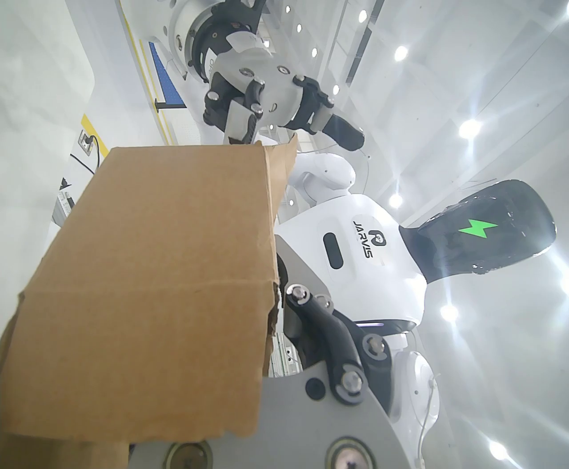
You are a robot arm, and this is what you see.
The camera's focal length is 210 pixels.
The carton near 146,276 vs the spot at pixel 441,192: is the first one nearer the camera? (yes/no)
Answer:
yes
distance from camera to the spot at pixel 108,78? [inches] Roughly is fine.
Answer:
Approximately 64 inches.
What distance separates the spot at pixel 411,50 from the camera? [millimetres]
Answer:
Around 3581 millimetres.
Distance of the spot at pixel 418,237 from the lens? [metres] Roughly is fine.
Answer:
That's 0.45 metres.
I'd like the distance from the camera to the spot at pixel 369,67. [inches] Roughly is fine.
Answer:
Roughly 173 inches from the viewpoint.
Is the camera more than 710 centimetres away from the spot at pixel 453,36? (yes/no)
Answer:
no
